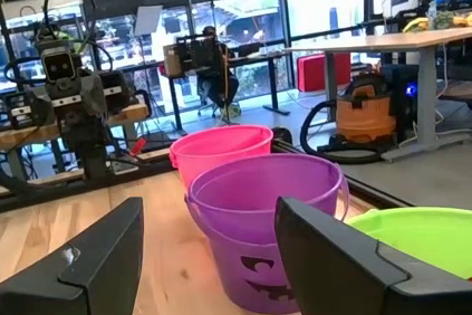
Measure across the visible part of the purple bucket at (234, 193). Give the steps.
Actual size ≈ 16.1 cm
Edges: (225, 290), (286, 154)
Apparent size = √((286 − 225)² + (290 − 154)²) = 149 px
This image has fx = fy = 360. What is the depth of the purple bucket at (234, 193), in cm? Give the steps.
Distance = focal length × actual size / apparent size = 360 × 16.1 / 149 = 38.9 cm
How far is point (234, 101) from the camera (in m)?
5.29
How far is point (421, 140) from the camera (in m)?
2.89
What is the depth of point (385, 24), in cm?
392.0
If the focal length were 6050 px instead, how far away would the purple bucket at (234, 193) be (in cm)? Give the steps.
Distance = focal length × actual size / apparent size = 6050 × 16.1 / 149 = 653.7 cm
